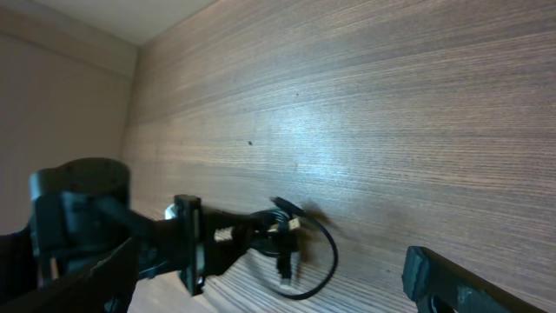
Can you tell how far the spot at pixel (239, 105) is from the camera? Use m. Format: JSON
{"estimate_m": 0.542}
Can you tell how far the spot at pixel (487, 115) is from the camera? Use m. Format: JSON
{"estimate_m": 0.278}
Can you tell how far the spot at pixel (49, 51) is from the camera? Use m. Format: JSON
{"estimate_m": 0.779}
